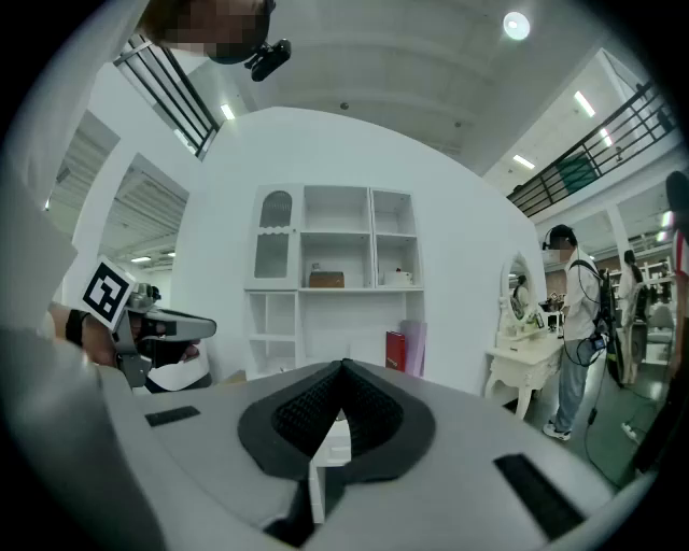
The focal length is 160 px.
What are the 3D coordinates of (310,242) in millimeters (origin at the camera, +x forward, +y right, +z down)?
(997, -220, -214)

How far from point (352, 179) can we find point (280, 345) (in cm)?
134.9

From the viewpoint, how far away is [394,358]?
88.1 cm

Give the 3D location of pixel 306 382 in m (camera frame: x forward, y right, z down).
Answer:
(0.079, -0.022, 0.058)

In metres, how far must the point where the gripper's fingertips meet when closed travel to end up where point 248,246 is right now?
0.897

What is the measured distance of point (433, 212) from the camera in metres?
1.175

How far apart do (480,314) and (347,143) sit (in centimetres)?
188.6

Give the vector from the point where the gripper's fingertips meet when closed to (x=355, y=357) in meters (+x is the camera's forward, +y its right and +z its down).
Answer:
(0.876, 0.073, 0.473)

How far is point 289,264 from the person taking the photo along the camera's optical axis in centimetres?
80.4

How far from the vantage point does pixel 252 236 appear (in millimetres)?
812

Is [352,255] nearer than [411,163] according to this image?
Yes

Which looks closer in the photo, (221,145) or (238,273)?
(238,273)

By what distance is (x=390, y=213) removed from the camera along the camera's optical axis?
117.6 cm

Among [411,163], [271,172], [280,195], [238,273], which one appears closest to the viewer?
[280,195]

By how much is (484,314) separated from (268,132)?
2590 mm

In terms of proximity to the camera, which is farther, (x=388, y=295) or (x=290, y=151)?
(x=290, y=151)

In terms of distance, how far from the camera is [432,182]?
1.239 meters

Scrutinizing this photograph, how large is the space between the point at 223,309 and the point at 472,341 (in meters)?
1.874

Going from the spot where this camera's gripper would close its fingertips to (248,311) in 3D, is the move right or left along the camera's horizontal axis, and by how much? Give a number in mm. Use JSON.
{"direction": "left", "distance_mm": 508}

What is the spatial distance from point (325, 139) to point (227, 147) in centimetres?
100.2

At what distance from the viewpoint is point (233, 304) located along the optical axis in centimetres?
98.1

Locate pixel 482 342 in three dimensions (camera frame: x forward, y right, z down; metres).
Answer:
(1.038, 1.123, 0.542)

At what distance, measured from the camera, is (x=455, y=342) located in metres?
1.028

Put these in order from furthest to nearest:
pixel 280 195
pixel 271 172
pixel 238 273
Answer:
pixel 271 172 > pixel 238 273 > pixel 280 195

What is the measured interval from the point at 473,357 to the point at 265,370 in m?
1.534

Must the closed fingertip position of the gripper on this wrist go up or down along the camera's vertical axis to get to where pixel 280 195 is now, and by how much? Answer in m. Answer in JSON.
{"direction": "up", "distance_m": 0.535}

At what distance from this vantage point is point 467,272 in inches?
43.80
